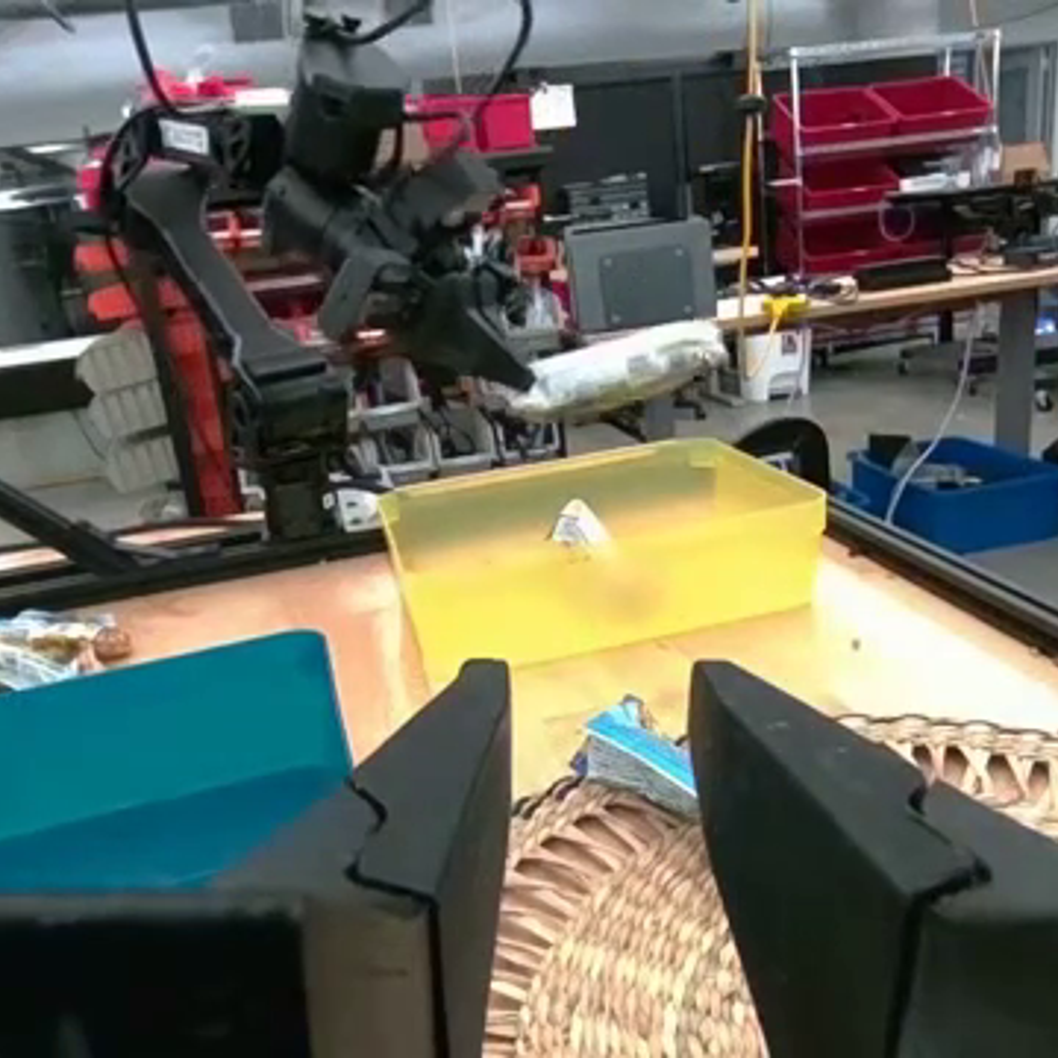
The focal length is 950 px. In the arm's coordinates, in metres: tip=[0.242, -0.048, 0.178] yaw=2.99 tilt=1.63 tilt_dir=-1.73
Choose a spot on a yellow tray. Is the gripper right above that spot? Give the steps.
Yellow tray: pixel (527, 601)
Where the gripper would land: below the picture
Error right in the picture: about -0.019 m
Error up in the picture: about 0.392 m
Picture right, in the arm's axes = (cos(yaw), sin(yaw)) = (cos(2.99), sin(2.99)) = (-0.989, 0.151)
Picture up, in the arm's axes = (-sin(yaw), cos(yaw)) = (-0.151, -0.989)
Move = error right * picture right + error up * picture up = -0.019 * (-0.989, 0.151) + 0.392 * (-0.151, -0.989) = (-0.040, -0.391) m
New position = tip + move = (0.242, -0.048) + (-0.040, -0.391) = (0.202, -0.439) m
Distance to move = sqrt((-0.040)^2 + (-0.391)^2) = 0.393 m
Lined up (within 0.02 m)? 0.393 >= 0.02, so no
